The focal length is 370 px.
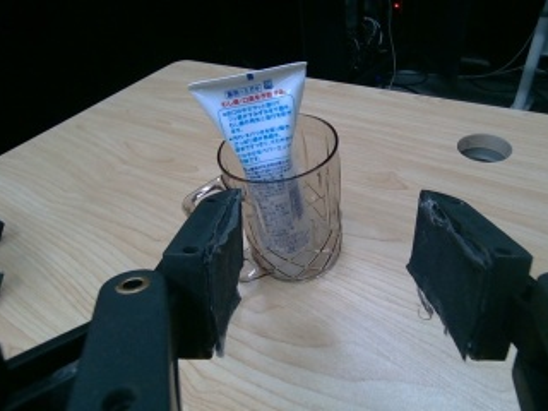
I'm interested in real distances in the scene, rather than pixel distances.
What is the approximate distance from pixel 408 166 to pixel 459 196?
0.195 ft

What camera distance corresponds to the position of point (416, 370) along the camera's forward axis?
0.214 metres

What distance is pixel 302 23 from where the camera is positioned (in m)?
1.460

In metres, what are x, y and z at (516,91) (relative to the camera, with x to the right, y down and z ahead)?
(1.070, -0.503, 1.564)

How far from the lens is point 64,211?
40.2 centimetres

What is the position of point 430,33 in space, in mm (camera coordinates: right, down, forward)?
(698, -767, 1606)

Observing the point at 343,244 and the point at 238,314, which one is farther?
the point at 343,244

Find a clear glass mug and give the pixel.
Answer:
[286, 206]

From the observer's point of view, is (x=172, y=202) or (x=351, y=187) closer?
(x=351, y=187)

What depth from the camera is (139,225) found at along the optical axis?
36.1 centimetres

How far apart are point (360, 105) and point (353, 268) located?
253 millimetres

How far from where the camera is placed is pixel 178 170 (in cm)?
41.9

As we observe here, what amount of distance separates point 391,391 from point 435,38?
1.735 metres

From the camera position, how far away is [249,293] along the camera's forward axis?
0.279 m

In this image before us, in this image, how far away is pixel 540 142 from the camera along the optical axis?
343 mm

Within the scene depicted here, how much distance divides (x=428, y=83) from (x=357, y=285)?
1803 millimetres

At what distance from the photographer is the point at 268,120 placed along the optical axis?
0.203 m

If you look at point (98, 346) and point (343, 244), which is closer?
point (98, 346)

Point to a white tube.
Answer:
(266, 129)
